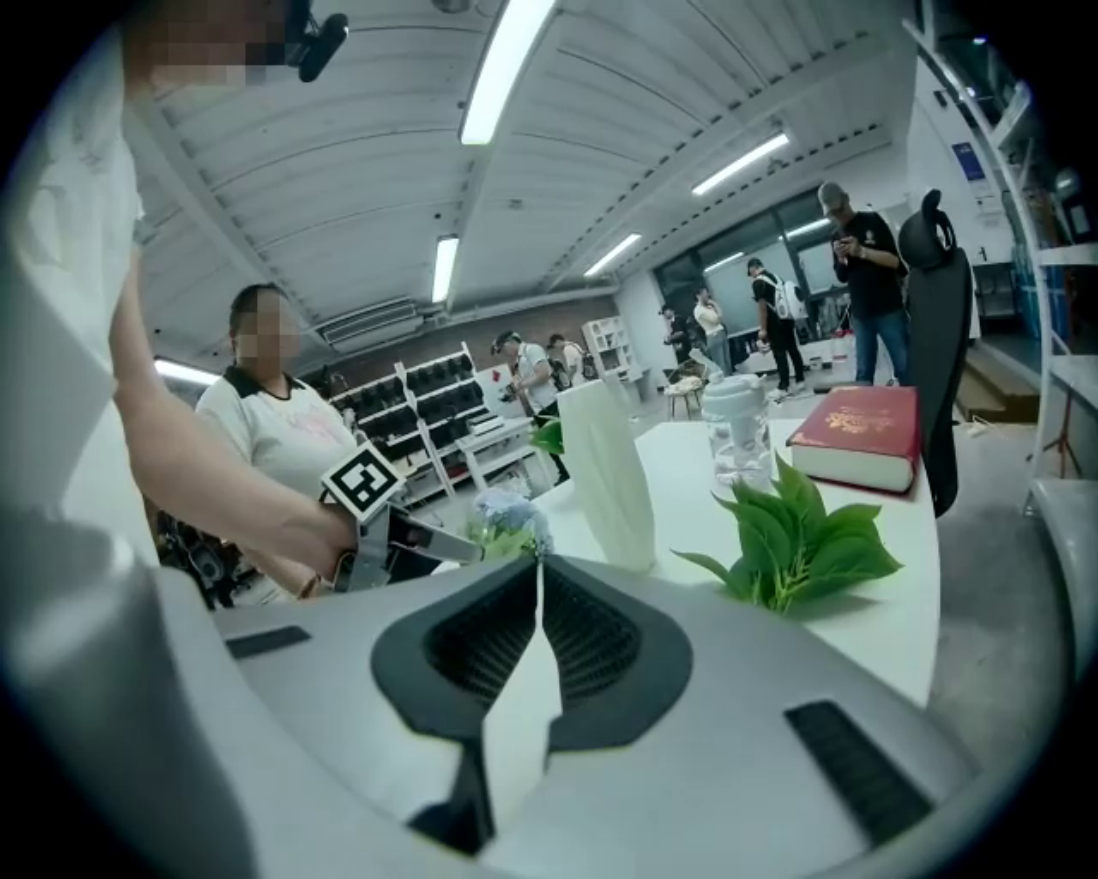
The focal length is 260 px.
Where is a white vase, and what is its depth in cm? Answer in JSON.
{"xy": [601, 450], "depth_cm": 22.5}
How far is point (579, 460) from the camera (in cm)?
24.0
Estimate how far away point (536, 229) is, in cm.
280.8
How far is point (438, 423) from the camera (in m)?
3.57
